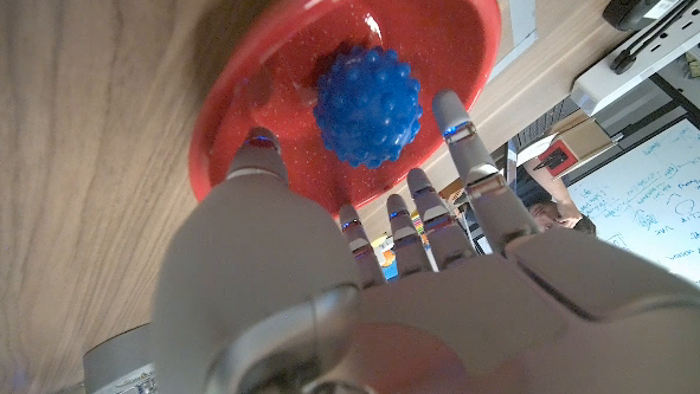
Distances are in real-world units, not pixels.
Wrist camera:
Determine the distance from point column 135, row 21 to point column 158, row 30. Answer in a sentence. My estimate is 0.7 centimeters.
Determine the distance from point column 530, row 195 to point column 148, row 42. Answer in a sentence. My estimate is 173.9 centimeters.
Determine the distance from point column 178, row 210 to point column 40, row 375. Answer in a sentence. My estimate is 36.1 centimeters.
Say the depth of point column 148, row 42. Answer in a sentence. Its depth is about 10.7 centimeters.
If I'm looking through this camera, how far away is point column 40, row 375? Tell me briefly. About 32.6 centimeters.
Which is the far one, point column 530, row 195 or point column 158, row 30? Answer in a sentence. It would be point column 530, row 195.
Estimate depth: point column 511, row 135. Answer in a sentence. It's roughly 46.6 centimeters from the lens.
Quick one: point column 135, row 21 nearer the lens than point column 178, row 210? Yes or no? Yes
